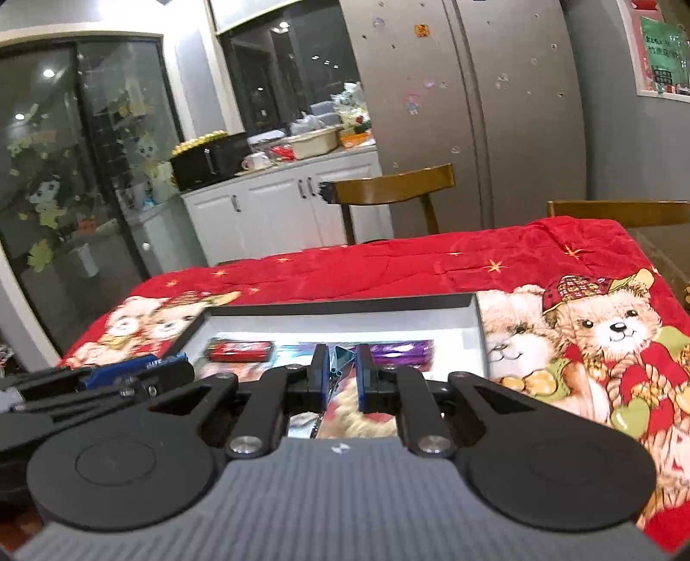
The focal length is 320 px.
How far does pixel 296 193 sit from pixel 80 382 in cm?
173.5

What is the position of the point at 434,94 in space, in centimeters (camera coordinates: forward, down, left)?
(107.0, -69.3, -36.1)

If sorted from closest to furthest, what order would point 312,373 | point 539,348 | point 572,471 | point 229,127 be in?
point 572,471 < point 312,373 < point 539,348 < point 229,127

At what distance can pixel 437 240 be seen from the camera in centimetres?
49.0

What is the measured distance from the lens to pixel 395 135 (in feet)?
3.911

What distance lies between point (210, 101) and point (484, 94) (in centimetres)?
191.0

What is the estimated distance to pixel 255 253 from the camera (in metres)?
2.073

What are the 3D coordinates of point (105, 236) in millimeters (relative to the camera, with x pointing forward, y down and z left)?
(1518, -220, 1386)

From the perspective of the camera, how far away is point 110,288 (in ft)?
5.063

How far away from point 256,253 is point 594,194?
1.975 m

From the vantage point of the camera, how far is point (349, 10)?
95.2 cm

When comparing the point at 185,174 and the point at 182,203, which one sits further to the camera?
the point at 182,203

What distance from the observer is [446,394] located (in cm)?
8.7

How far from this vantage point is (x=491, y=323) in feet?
0.971

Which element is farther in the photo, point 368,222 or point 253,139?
point 253,139

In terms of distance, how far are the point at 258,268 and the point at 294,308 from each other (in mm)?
236

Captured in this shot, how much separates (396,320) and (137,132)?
223.0 centimetres

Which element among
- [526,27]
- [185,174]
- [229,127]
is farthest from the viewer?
[229,127]

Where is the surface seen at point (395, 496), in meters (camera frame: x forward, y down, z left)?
(0.042, 0.036, -0.009)

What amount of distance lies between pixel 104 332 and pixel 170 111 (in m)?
2.212

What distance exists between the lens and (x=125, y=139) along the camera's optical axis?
5.268 ft

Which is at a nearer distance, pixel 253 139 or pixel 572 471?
pixel 572 471

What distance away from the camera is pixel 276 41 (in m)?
1.782
